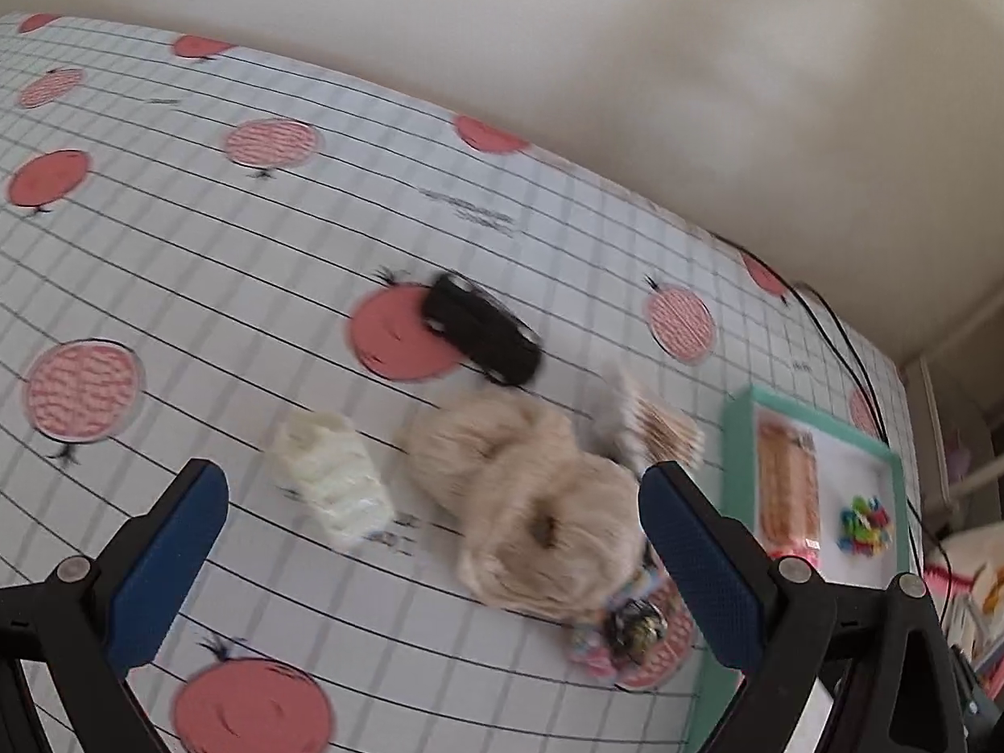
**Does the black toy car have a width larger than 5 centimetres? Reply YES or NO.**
NO

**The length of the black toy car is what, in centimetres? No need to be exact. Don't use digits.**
seven centimetres

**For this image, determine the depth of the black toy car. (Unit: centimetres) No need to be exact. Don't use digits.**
twenty-five centimetres

